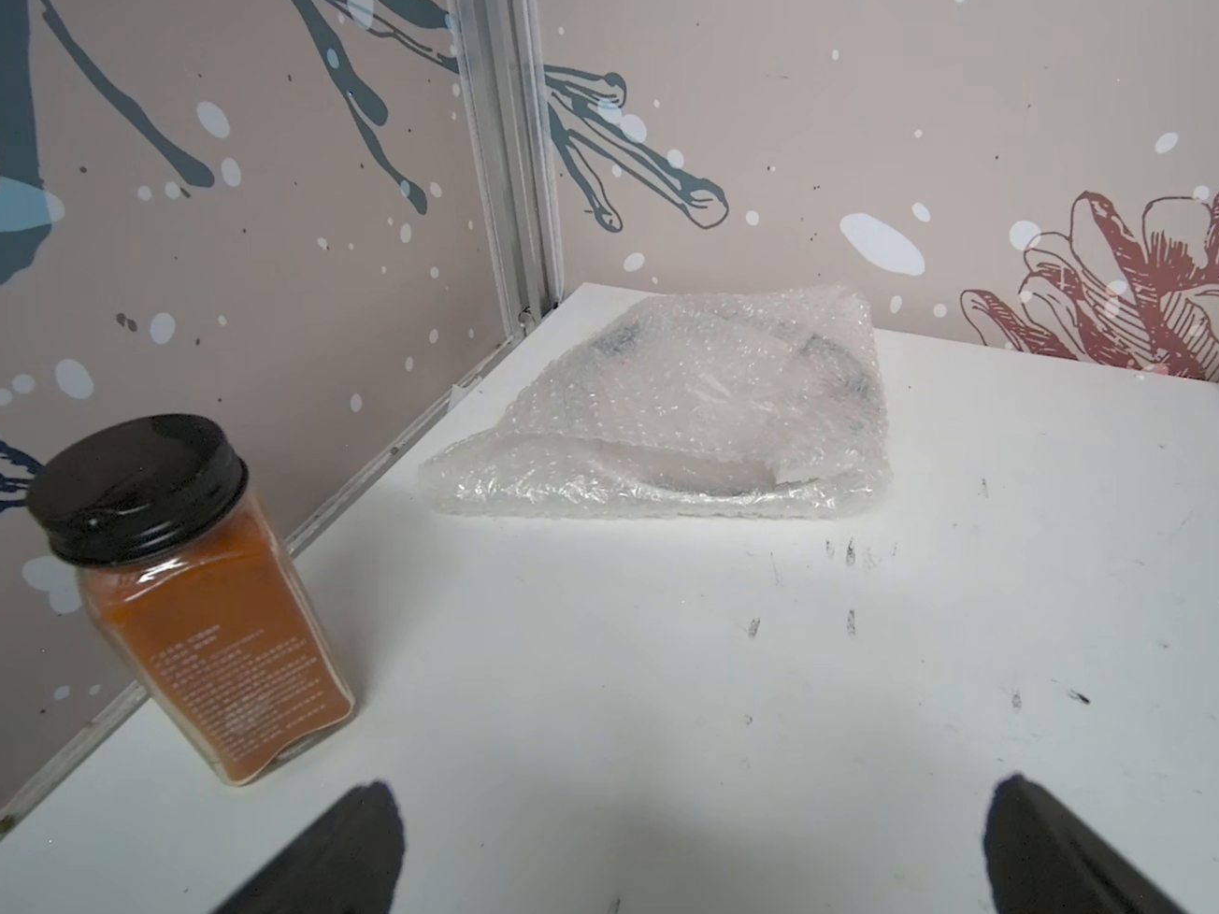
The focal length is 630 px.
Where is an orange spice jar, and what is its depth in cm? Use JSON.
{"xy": [185, 587], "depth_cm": 16.4}
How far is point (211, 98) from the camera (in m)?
0.281
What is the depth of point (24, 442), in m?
0.239
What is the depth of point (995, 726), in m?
0.225
